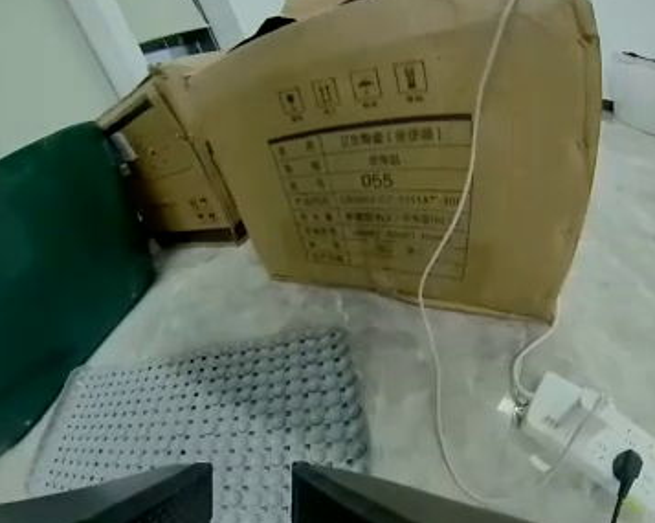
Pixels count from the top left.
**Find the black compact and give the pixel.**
There isn't a black compact in this view.

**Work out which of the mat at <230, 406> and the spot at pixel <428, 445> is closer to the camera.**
The spot at pixel <428, 445>

